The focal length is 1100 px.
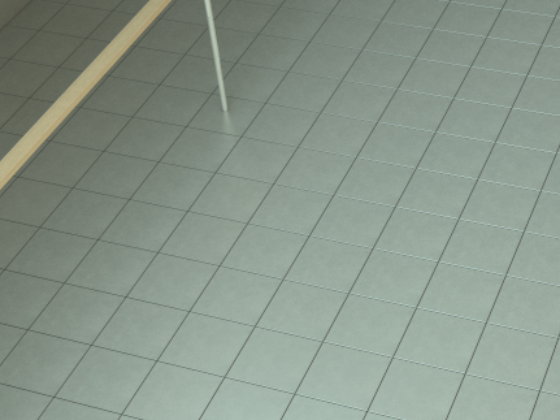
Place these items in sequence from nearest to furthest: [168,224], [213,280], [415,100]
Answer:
[213,280], [168,224], [415,100]

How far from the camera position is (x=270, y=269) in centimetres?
521

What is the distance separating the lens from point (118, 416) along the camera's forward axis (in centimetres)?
458

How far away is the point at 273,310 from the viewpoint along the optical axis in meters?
4.99

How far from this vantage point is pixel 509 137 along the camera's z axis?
5841 millimetres

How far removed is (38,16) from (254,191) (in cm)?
230

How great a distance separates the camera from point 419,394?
4500 millimetres

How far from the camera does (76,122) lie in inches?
248

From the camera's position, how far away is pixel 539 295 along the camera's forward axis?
489 cm

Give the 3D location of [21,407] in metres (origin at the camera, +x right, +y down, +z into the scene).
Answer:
(-1.09, 0.83, 4.68)

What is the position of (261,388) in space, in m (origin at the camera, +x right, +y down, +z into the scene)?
(-0.08, 0.74, 4.62)

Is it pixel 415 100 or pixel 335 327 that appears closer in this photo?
pixel 335 327

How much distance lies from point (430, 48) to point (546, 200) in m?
1.50

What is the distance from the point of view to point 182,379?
4.71 metres

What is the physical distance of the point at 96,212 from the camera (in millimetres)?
5671

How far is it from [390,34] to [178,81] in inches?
49.5

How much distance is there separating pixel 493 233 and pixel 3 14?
348cm

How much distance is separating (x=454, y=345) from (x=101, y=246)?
1806mm

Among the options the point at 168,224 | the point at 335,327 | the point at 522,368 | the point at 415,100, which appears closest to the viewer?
the point at 522,368

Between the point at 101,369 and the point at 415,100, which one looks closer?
the point at 101,369

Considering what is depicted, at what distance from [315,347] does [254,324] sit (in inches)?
12.6

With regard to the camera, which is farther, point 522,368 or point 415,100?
point 415,100

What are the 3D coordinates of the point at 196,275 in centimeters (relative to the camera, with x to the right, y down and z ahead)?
(-38, 31, 523)
